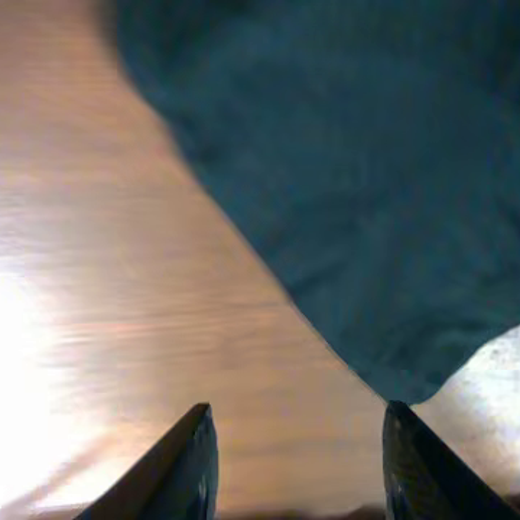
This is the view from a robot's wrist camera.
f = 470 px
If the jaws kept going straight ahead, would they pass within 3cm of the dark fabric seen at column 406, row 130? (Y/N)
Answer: N
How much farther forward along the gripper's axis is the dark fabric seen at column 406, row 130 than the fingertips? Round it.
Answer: 11cm
